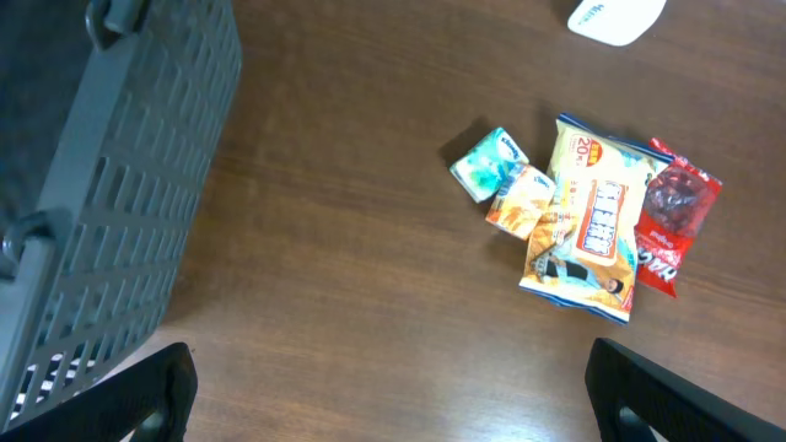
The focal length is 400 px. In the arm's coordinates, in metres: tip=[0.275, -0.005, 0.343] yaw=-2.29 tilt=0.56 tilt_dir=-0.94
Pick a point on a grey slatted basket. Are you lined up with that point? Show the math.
Grey slatted basket: pixel (86, 294)
Going straight down, the gripper lands at: (350, 280)
Error right in the picture ~ -0.155 m
Error up in the picture ~ 0.004 m
Picture right, in the arm's axes = (cos(yaw), sin(yaw)) = (cos(-2.29), sin(-2.29)) = (-0.659, -0.752)
Picture up, in the arm's axes = (-sin(yaw), cos(yaw)) = (0.752, -0.659)
Move = error right * picture right + error up * picture up = -0.155 * (-0.659, -0.752) + 0.004 * (0.752, -0.659) = (0.105, 0.114) m
Goal = tip + move = (0.275, -0.005) + (0.105, 0.114) = (0.380, 0.109) m
Length of the move = sqrt(0.105**2 + 0.114**2) = 0.155 m
Lined up (within 0.02 m)? 0.155 >= 0.02, so no
